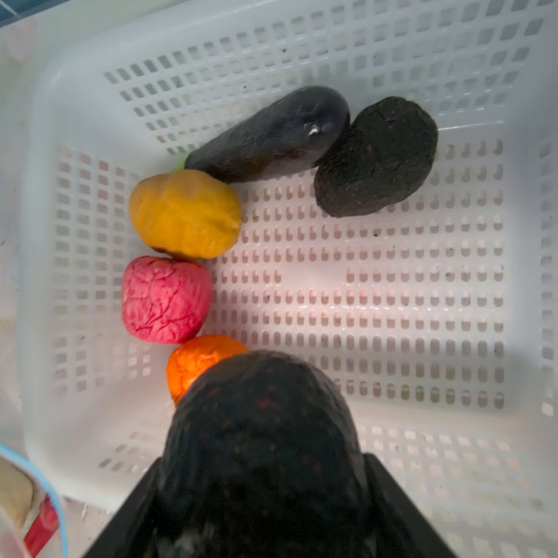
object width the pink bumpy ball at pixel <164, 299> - 64mm
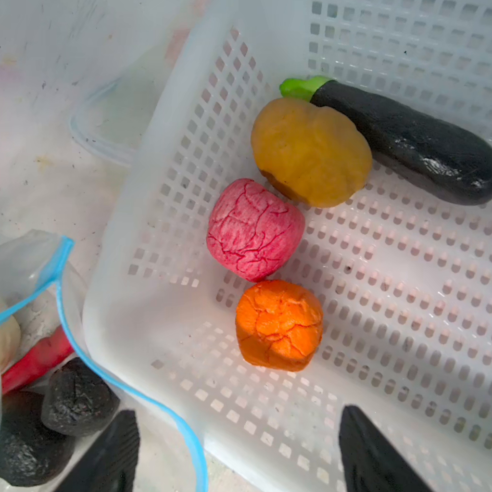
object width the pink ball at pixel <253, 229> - 62mm
